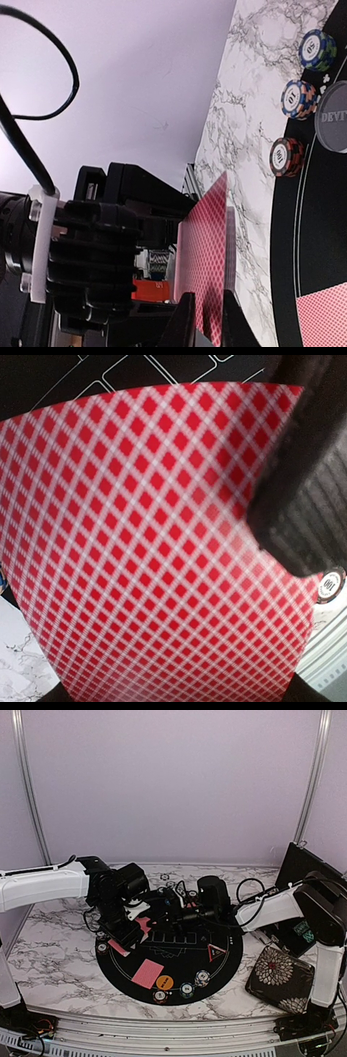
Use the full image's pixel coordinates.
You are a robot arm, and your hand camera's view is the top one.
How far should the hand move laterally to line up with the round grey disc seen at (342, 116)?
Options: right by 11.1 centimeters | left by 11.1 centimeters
right by 11.1 centimeters
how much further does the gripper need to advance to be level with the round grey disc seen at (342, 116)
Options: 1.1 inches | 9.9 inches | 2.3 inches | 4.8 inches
4.8 inches
